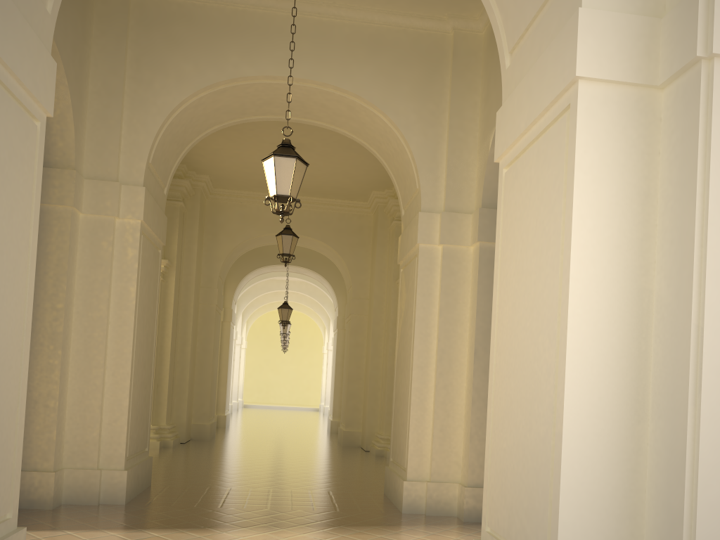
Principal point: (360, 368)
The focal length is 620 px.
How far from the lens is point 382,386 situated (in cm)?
1549

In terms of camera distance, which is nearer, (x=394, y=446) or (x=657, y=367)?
(x=657, y=367)

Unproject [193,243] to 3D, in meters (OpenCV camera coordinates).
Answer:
(-4.11, -3.08, 15.22)

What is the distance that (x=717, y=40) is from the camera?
3.40m

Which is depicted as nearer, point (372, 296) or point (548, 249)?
point (548, 249)

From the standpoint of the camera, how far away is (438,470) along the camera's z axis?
26.5 feet

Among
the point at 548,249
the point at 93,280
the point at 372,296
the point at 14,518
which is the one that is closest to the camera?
the point at 548,249

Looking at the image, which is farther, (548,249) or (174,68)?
(174,68)

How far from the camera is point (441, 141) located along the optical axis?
829 cm

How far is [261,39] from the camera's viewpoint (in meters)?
8.04

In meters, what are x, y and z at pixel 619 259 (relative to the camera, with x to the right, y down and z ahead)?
(1.59, -0.66, 3.76)

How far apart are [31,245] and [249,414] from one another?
83.4 feet

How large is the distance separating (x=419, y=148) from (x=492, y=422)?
4709mm

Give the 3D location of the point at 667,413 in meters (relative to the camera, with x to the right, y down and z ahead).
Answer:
(1.79, 0.26, 3.59)

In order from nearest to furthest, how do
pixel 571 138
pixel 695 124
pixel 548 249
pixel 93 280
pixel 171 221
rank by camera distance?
pixel 695 124, pixel 571 138, pixel 548 249, pixel 93 280, pixel 171 221

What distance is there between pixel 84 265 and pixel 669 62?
6.58m

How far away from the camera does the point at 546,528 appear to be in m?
3.83

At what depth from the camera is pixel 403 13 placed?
814 cm

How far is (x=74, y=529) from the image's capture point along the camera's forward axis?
6.34 m

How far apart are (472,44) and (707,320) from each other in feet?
20.9

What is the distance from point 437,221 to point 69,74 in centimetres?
472

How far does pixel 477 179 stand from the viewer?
8157 mm

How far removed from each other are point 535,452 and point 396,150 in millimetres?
5976
